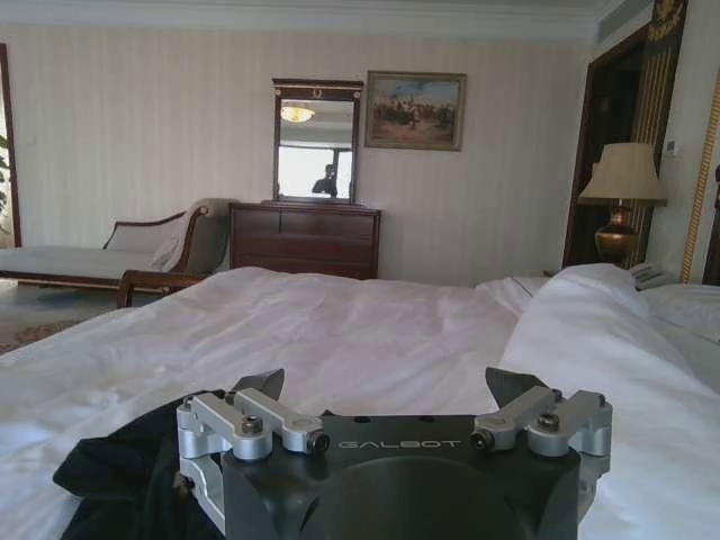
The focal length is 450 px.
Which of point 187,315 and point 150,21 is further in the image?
point 150,21

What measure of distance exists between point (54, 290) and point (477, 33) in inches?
159.29

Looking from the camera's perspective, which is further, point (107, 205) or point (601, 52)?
point (107, 205)

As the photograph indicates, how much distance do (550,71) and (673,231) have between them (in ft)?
5.98

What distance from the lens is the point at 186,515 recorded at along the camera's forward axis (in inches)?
18.07

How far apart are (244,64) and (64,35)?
151.9cm

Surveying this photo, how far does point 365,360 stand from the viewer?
92.8 centimetres

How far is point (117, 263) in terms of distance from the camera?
3.27 metres

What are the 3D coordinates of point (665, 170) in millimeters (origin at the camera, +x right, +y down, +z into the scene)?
(1636, -568, 2373)

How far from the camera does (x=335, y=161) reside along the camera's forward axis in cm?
364.6

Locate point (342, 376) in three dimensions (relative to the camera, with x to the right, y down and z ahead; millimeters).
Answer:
(-37, 191, 843)

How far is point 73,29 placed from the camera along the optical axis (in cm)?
361.2

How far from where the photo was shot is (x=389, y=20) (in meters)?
3.47

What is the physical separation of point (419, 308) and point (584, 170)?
8.857 ft

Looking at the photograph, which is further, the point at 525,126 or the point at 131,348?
the point at 525,126

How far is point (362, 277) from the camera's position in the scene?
333.4 centimetres

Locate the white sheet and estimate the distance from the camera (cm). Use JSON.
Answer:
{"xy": [371, 336], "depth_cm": 109.1}

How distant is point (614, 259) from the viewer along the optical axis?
2413mm
